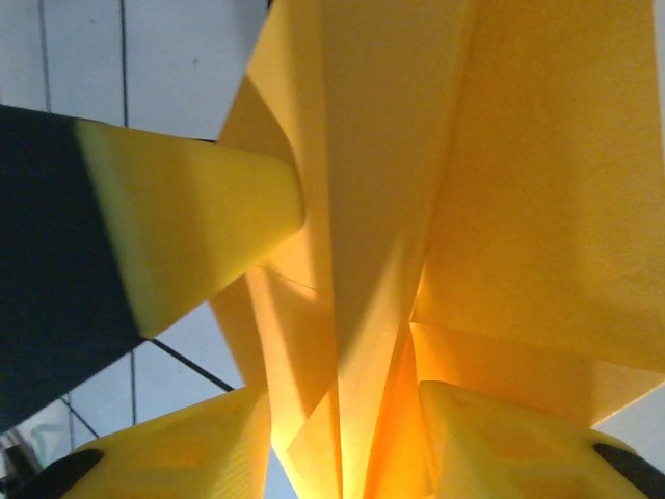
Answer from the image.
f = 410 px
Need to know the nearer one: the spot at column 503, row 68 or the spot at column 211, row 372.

the spot at column 503, row 68

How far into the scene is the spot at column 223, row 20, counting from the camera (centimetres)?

15 cm

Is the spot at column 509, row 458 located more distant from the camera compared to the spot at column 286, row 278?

nope

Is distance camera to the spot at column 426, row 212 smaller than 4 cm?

nope

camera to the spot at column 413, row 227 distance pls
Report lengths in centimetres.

9 cm

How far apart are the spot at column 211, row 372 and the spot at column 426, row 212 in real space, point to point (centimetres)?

13 cm

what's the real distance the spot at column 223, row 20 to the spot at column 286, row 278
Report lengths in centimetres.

11 cm

